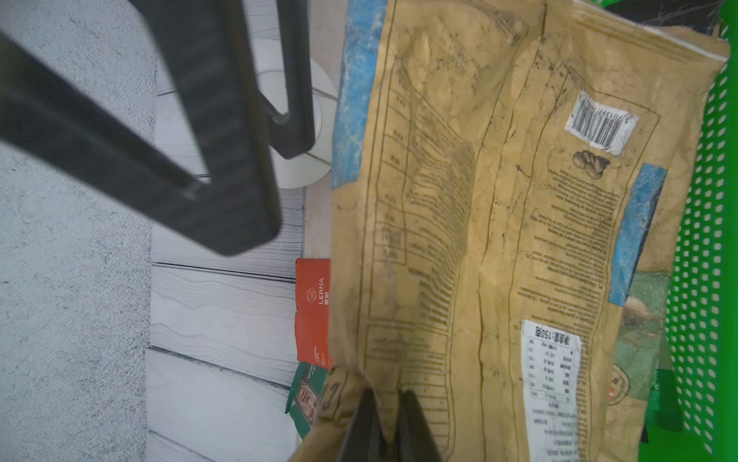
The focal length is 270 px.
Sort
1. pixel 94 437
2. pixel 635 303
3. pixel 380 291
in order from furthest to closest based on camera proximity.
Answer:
pixel 94 437, pixel 635 303, pixel 380 291

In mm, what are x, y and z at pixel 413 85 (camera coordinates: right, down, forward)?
(18, -52, 105)

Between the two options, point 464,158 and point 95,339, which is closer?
point 464,158

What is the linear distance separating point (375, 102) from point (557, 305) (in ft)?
0.440

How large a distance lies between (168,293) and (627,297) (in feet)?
1.801

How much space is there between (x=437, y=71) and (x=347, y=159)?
0.057 meters

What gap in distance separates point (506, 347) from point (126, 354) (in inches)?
20.02

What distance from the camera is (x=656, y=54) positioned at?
133 mm

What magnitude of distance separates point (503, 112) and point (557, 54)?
41 mm

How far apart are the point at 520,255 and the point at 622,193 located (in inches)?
2.94

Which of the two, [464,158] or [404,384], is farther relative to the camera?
[464,158]

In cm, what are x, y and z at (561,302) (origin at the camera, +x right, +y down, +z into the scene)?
(10.4, 3.6, 13.9)

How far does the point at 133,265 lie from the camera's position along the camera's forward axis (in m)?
0.406

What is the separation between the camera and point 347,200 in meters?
0.088

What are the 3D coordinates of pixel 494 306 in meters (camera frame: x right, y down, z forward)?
(0.063, 0.036, 0.129)

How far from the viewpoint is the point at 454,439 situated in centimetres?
9.8

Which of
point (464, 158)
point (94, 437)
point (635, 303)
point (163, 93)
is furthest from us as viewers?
point (163, 93)

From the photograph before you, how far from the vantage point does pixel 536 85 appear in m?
0.140

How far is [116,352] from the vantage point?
1.259 feet

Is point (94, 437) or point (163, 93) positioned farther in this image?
point (163, 93)

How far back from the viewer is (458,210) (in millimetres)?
117

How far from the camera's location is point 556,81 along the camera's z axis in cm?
14.1

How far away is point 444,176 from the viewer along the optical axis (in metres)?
0.111
